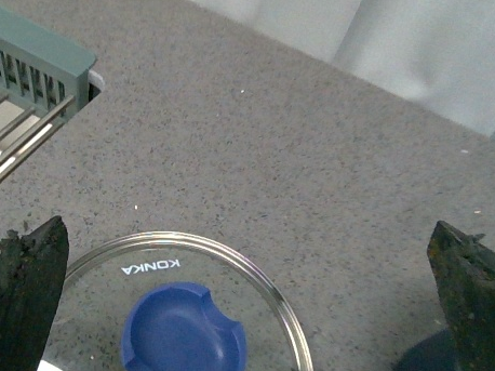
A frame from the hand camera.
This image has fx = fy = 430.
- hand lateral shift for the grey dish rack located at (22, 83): left by 197 mm
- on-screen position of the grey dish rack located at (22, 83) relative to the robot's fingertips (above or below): above
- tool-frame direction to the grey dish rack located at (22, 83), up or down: down
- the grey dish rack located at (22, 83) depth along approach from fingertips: 340 mm
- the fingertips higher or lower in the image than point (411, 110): lower
